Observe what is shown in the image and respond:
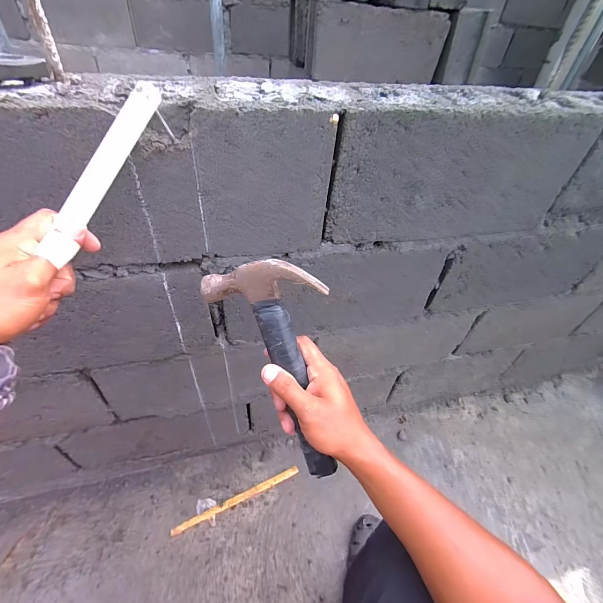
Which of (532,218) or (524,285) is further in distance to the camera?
(524,285)

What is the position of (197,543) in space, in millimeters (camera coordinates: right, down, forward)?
(-250, 580, 771)

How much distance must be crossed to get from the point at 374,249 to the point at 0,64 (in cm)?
48.1

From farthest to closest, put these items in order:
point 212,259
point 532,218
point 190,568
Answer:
1. point 190,568
2. point 532,218
3. point 212,259

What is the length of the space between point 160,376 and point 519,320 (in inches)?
33.72

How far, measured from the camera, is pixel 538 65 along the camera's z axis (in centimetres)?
179.3

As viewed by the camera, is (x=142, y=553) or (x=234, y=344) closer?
(x=234, y=344)

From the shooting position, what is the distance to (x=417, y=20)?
35.22 inches

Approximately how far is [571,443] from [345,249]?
3.641 feet

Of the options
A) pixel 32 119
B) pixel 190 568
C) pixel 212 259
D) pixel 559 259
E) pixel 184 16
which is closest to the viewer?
pixel 32 119

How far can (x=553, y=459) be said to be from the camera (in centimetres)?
100.3

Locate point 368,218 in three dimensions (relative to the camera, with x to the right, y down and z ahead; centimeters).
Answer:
(9.8, -12.1, 46.7)

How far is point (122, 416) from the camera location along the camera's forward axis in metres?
0.666

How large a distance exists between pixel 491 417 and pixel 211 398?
920 millimetres

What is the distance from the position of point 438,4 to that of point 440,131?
792 millimetres

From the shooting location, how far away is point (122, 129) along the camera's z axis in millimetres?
283

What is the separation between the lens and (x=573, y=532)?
0.882m

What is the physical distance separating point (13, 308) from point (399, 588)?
455 mm

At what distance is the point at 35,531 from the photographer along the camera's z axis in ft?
2.477

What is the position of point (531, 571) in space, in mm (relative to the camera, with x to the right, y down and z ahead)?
(216, 253, 302)

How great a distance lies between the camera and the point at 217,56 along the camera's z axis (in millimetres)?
1337

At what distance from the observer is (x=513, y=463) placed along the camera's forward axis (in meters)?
0.980

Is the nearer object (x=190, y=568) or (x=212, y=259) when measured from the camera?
(x=212, y=259)
